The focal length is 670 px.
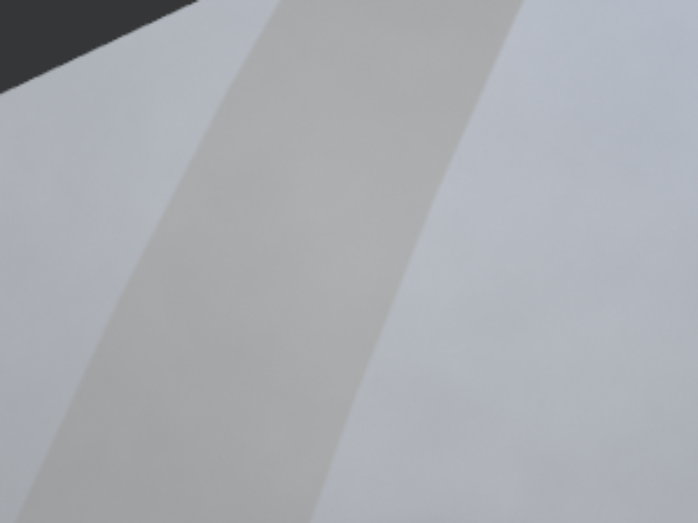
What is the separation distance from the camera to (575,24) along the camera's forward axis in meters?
0.230

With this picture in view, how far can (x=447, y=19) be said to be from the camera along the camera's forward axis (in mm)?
247

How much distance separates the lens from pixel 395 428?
0.758 feet

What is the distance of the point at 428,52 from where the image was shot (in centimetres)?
24.8

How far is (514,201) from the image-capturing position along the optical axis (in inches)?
8.99

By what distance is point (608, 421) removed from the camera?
0.205m

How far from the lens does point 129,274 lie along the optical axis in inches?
10.91

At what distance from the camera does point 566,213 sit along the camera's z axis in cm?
22.1

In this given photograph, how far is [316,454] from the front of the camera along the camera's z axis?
0.240m
